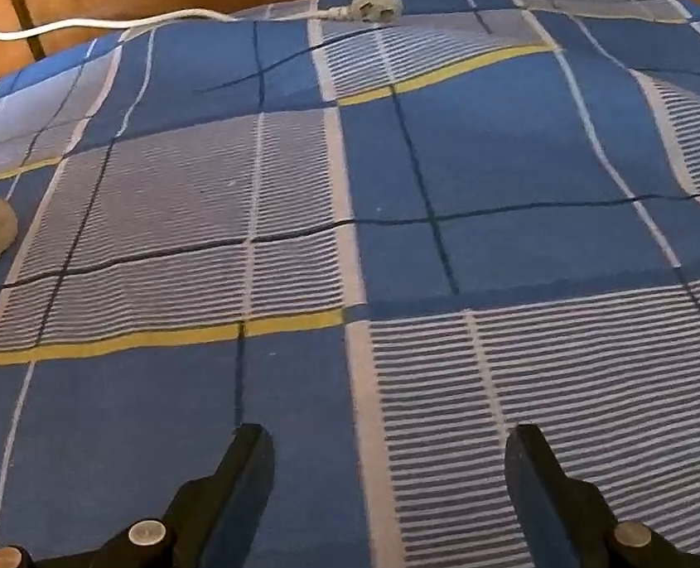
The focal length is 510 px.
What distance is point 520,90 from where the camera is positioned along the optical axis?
24.0 cm

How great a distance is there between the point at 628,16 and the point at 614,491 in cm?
40.1

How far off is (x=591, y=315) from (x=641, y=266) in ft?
0.122

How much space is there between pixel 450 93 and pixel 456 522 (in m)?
0.215

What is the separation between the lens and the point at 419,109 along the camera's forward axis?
259mm

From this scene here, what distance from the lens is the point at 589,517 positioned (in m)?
0.069

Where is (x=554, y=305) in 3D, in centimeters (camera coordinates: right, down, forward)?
(7.1, 0.7, 16.8)

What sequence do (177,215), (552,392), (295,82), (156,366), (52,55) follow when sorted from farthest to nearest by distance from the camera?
(52,55) > (295,82) > (177,215) > (156,366) > (552,392)

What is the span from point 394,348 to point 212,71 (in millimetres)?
247

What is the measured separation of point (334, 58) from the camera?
283 millimetres

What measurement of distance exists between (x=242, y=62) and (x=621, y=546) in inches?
12.87

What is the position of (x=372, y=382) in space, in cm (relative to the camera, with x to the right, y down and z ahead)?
(0.7, 3.1, 15.6)

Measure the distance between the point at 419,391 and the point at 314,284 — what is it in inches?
2.31

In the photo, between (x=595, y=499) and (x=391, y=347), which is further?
(x=391, y=347)

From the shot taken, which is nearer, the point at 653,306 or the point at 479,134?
the point at 653,306

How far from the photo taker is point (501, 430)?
0.139m

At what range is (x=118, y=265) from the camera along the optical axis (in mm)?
208

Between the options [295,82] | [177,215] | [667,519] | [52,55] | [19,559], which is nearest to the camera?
[19,559]

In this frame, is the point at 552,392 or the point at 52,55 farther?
the point at 52,55

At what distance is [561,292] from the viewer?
0.172 m

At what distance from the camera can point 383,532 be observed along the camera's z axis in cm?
12.2

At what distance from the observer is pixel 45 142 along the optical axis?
29.8 cm

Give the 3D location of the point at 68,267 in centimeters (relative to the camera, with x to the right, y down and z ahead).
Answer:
(-13.1, -0.9, 21.2)
